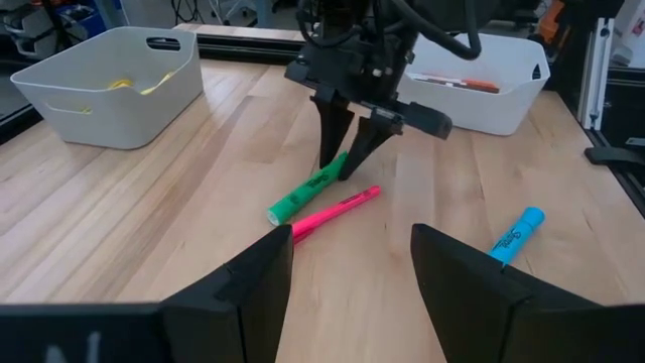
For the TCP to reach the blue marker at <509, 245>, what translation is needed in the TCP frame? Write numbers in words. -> six inches right / three inches down / six inches forward
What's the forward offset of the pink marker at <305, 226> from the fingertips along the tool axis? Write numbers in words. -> seven inches
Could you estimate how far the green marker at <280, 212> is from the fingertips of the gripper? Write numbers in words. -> eight inches
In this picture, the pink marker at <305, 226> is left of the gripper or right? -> left
